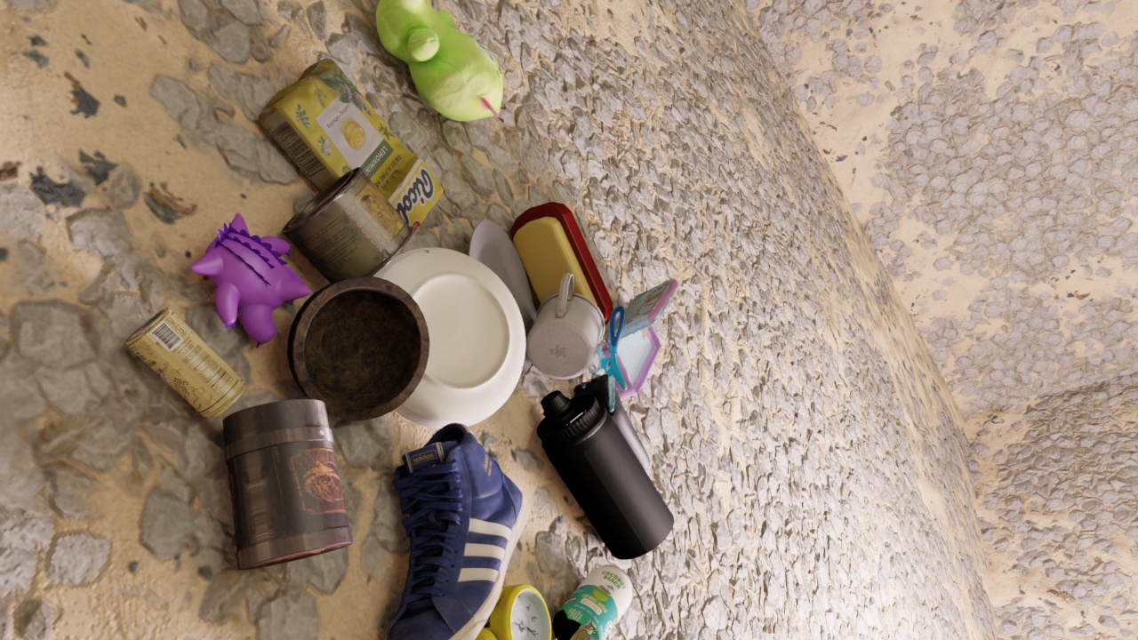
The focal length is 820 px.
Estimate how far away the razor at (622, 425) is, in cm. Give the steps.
Edges: (575, 386), (650, 465)
Physical span parallel to the image plane ≈ 13.8 cm
Apparent span = sqrt((650 - 575)^2 + (465 - 386)^2) = 109 px
Depth = focal length * physical span / apparent span = 820 * 13.8 / 109 = 103.8 cm
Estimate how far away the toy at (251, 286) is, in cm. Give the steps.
Edges: (223, 225), (307, 295)
Physical span parallel to the image plane ≈ 8.8 cm
Apparent span = sqrt((307 - 223)^2 + (295 - 225)^2) = 109 px
Depth = focal length * physical span / apparent span = 820 * 8.8 / 109 = 66.2 cm
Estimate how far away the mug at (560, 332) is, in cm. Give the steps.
Edges: (575, 276), (536, 368)
Physical span parallel to the image plane ≈ 11.7 cm
Apparent span = sqrt((575 - 536)^2 + (368 - 276)^2) = 100 px
Depth = focal length * physical span / apparent span = 820 * 11.7 / 100 = 95.9 cm
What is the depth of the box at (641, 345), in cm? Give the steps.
Edges: (670, 279), (624, 397)
Physical span parallel to the image plane ≈ 17.2 cm
Apparent span = sqrt((670 - 624)^2 + (397 - 279)^2) = 127 px
Depth = focal length * physical span / apparent span = 820 * 17.2 / 127 = 111.1 cm
